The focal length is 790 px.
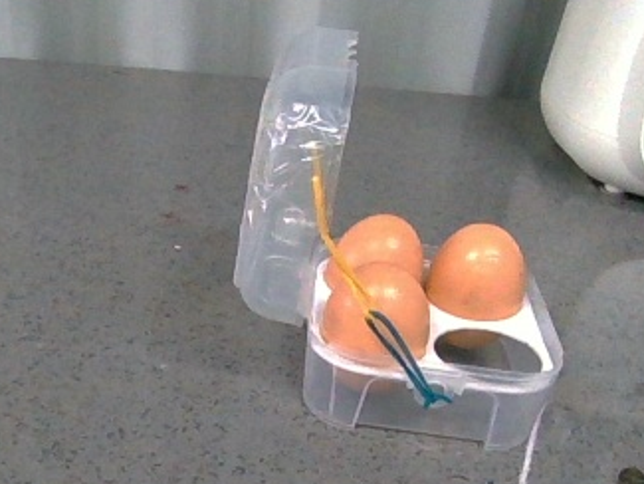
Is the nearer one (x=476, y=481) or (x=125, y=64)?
(x=476, y=481)

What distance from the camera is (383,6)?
0.765 meters

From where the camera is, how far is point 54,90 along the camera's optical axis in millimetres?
694

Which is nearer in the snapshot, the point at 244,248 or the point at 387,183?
the point at 244,248

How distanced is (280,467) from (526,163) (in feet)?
1.333

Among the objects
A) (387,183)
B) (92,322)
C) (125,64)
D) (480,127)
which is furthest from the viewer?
(125,64)

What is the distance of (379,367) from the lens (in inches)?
11.94

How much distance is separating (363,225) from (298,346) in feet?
0.206

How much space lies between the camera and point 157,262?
1.389 feet

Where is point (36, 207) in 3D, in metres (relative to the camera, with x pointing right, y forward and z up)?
(-0.175, 0.471, 0.022)

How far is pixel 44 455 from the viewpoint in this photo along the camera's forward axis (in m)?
0.278

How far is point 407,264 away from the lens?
0.343m

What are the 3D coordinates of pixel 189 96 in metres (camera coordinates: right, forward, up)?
(-0.119, 0.714, 0.129)

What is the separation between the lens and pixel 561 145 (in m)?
0.620

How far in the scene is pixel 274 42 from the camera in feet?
2.534

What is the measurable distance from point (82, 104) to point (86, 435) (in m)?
0.436

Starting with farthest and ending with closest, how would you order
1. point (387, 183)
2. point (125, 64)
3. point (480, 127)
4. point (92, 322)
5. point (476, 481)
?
point (125, 64) > point (480, 127) > point (387, 183) > point (92, 322) > point (476, 481)

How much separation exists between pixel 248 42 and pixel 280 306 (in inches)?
19.14

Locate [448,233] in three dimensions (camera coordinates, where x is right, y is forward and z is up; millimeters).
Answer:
(76, 506, 4)

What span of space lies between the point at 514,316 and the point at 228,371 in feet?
0.405

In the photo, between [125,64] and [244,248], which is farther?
[125,64]

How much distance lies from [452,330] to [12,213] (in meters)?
0.275

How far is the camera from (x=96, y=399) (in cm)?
31.2
